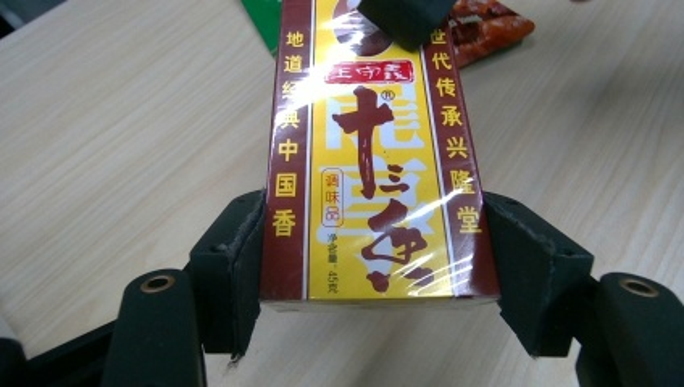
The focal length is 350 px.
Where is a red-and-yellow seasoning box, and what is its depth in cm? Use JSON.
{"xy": [376, 231], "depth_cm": 8.0}
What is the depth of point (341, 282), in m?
0.08
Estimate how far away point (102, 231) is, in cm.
20.2
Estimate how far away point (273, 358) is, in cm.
15.1
